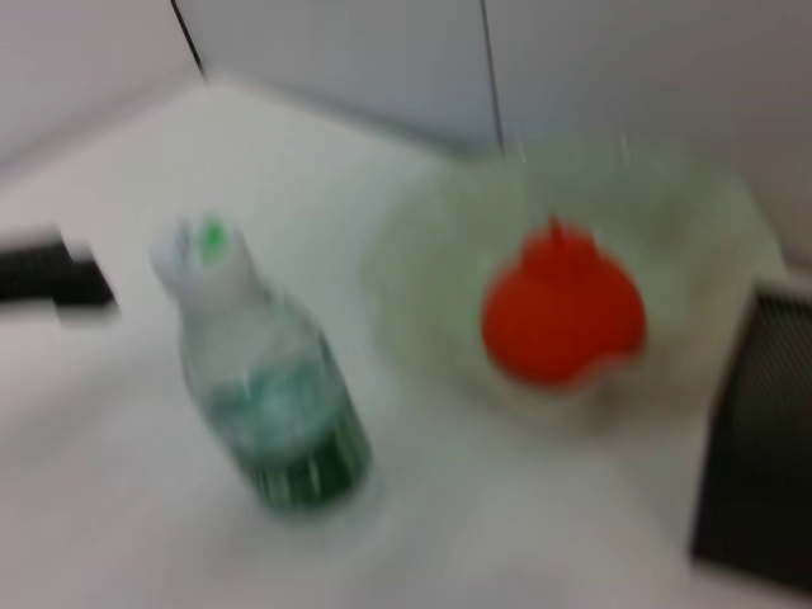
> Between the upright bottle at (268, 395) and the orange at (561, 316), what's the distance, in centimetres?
15.8 cm
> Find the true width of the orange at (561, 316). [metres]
0.081 m
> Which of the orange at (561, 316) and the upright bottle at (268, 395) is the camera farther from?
The orange
